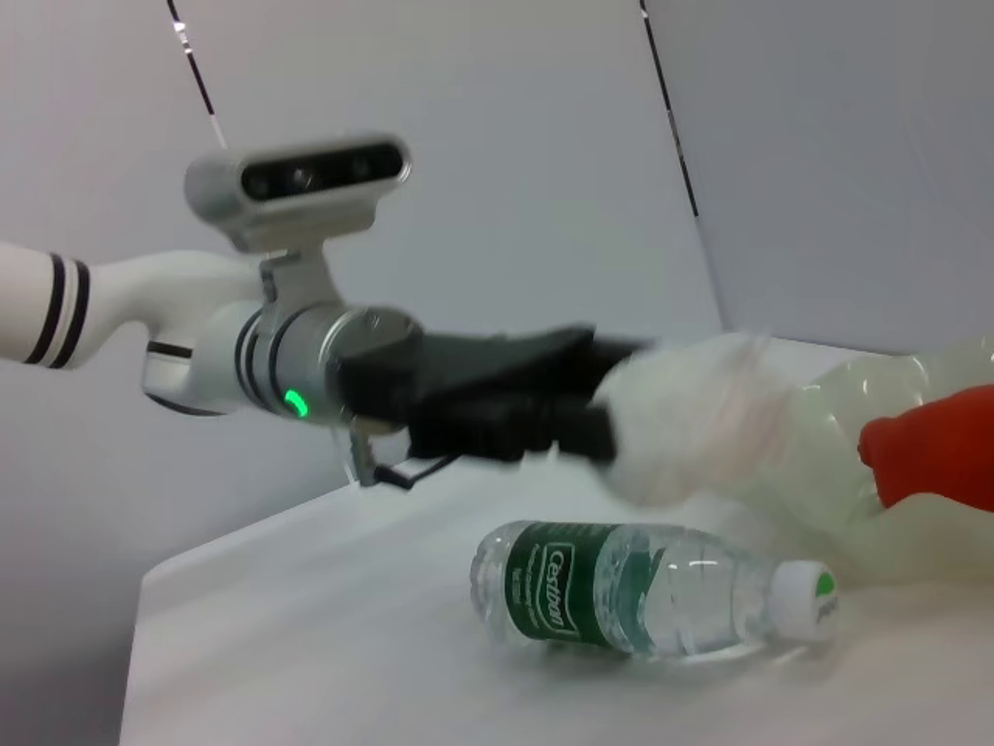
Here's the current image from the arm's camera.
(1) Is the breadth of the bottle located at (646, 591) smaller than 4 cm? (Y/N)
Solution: N.
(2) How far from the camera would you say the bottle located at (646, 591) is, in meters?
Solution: 0.424
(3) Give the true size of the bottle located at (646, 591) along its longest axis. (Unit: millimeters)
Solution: 180
